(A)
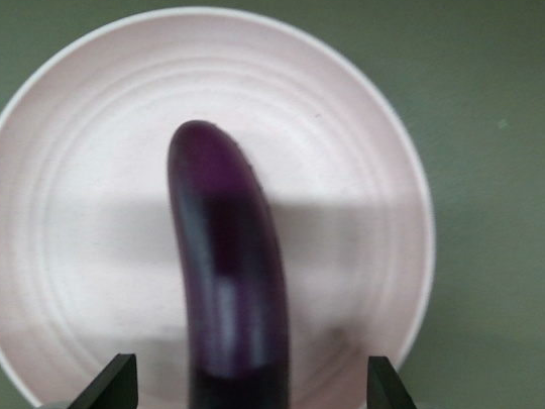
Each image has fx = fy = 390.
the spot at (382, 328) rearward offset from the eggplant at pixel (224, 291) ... 0.024m
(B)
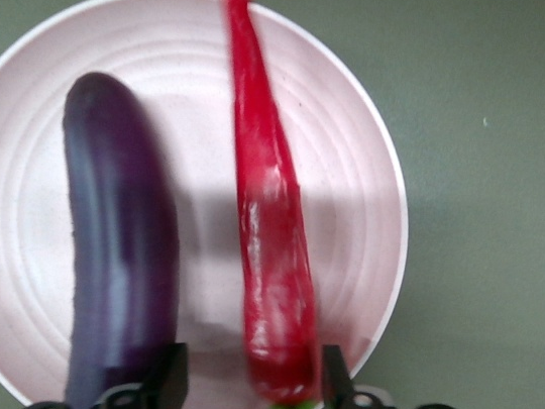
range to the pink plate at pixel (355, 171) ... 0.175m
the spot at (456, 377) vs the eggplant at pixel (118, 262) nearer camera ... the eggplant at pixel (118, 262)
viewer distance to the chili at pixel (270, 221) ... 0.156m
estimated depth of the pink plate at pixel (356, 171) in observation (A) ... 0.179m
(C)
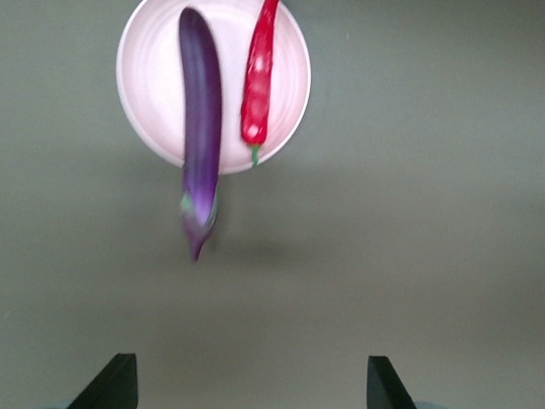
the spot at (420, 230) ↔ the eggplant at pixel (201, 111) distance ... 0.298m
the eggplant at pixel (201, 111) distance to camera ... 0.391m
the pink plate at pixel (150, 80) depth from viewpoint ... 0.420m
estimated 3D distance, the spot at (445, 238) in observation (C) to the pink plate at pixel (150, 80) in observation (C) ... 0.394m
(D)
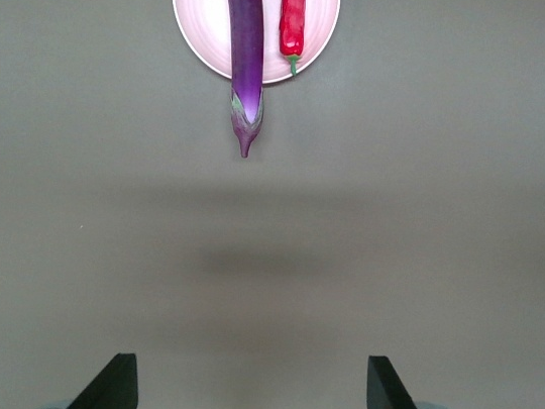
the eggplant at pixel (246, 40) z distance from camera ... 0.449m
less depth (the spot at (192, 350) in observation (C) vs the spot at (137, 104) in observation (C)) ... the spot at (137, 104) in observation (C)
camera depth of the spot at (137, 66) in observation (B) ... 0.181m
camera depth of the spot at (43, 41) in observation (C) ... 0.411m
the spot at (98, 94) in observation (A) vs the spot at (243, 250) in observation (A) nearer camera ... the spot at (243, 250) in observation (A)
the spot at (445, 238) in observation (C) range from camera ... 0.486m
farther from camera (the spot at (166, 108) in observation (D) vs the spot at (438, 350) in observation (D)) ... the spot at (438, 350) in observation (D)
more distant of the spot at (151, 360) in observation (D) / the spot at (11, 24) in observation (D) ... the spot at (151, 360) in observation (D)
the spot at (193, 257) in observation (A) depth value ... 0.153m
